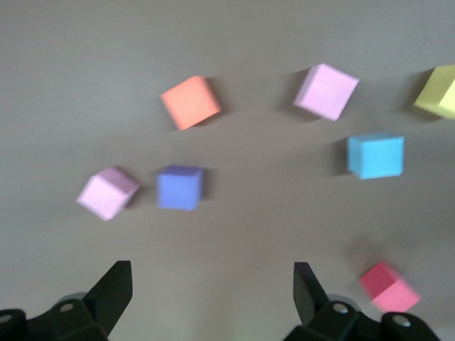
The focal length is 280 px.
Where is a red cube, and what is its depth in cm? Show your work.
Location: (389, 286)
Edge pixels: (374, 304), (402, 277)
Size in the image = sqrt((402 - 374)**2 + (304 - 277)**2) = 39 px
True size ~ 7.1 cm
Depth = focal length * true size / size in the image = 280 * 7.1 / 39 = 51.0 cm
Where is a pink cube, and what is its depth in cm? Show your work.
Location: (106, 193)
Edge pixels: (93, 212), (123, 171)
Size in the image = sqrt((123 - 93)**2 + (212 - 171)**2) = 51 px
True size ~ 9.1 cm
Depth = focal length * true size / size in the image = 280 * 9.1 / 51 = 50.0 cm
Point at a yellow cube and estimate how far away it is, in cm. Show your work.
Location: (440, 91)
Edge pixels: (434, 69), (434, 114)
Size in the image = 114 - 69 = 45 px
True size ~ 7.1 cm
Depth = focal length * true size / size in the image = 280 * 7.1 / 45 = 44.2 cm
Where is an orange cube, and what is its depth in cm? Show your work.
Location: (189, 102)
Edge pixels: (180, 83), (201, 121)
Size in the image = sqrt((201 - 180)**2 + (121 - 83)**2) = 43 px
True size ~ 6.4 cm
Depth = focal length * true size / size in the image = 280 * 6.4 / 43 = 41.7 cm
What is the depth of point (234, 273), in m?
0.57
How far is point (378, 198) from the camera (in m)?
0.51
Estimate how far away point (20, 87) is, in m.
0.48
